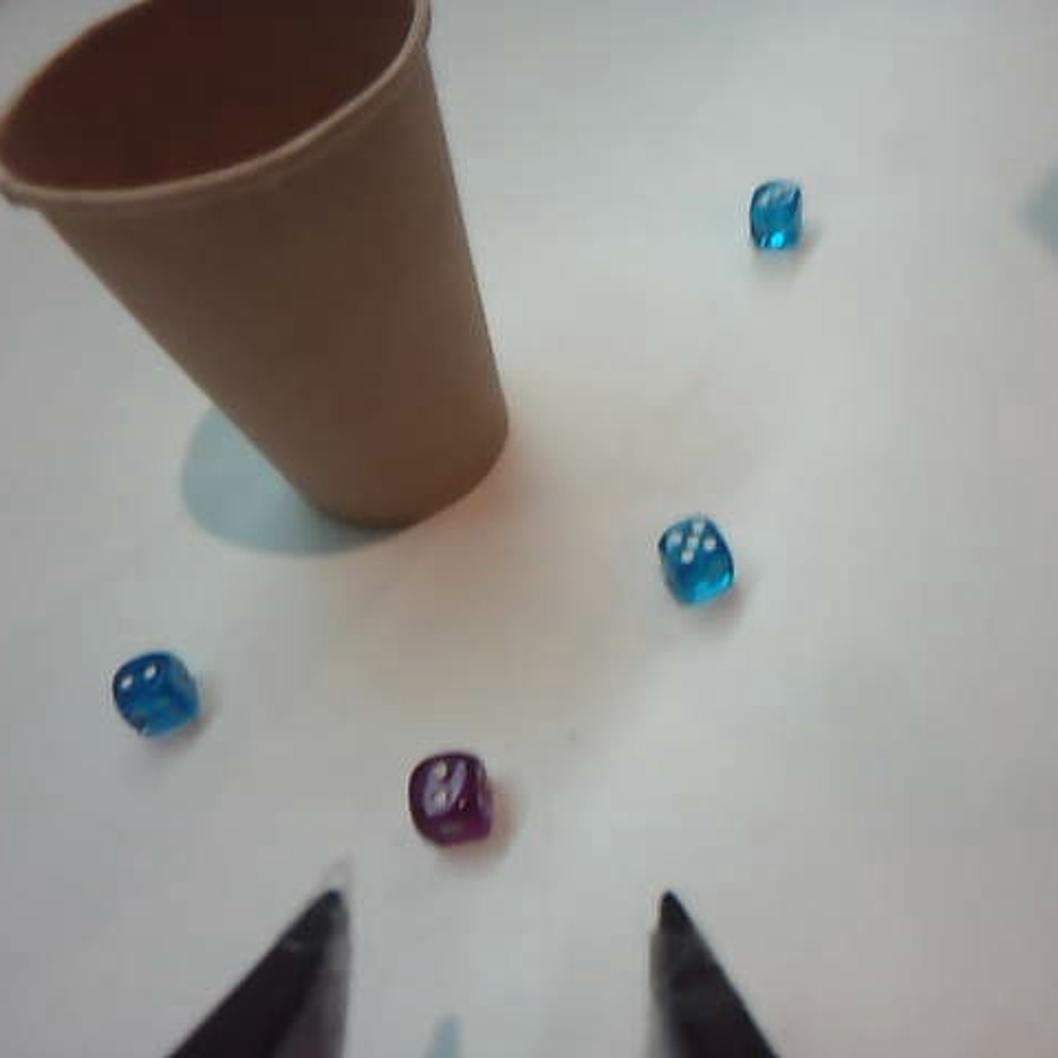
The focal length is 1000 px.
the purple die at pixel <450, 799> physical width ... 0.5 inches
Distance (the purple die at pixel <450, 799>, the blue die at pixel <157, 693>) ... 2.7 inches
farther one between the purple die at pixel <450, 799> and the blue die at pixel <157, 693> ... the blue die
